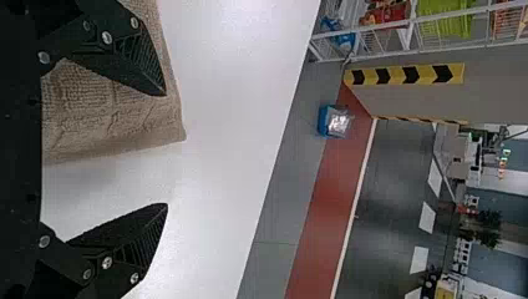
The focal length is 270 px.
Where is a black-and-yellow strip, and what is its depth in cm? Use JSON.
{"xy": [431, 74], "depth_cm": 177.6}
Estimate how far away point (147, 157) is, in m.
0.21
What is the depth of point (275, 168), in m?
1.67
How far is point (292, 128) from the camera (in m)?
1.75
